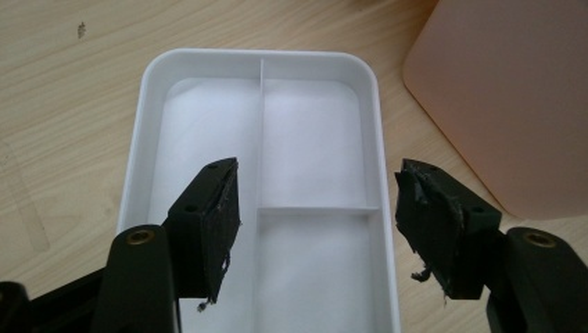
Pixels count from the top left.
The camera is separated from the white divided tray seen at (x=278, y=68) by 0.23m.
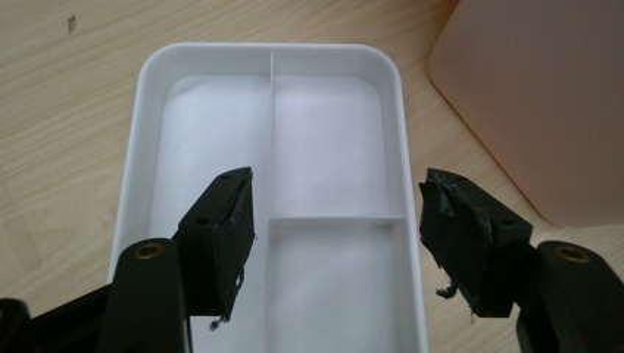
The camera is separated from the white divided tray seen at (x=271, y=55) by 0.21m.
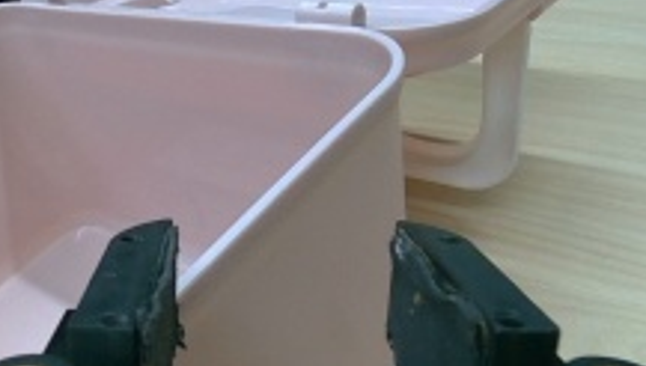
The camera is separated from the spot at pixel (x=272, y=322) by 0.14m.
